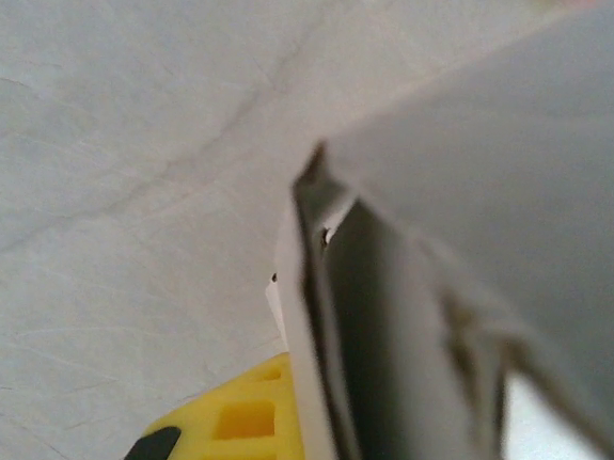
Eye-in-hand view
From this vantage point, how far off is point column 443, row 65 in mm? Digits only.
=> 256
From the camera, how far is point column 269, row 22 in mm? Digits only.
=> 225
What's the camera's distance to point column 260, row 91 in mm? Digits only.
=> 225
Tell me how far into the scene point column 269, row 162 sits, measured from the camera. (in mm) Digits only.
=> 227
Measure point column 269, row 22 to point column 91, row 445, straight line. (in mm) Digits only.
=> 236
How far does the camera sit from point column 130, row 94 in mm? Digits only.
=> 207
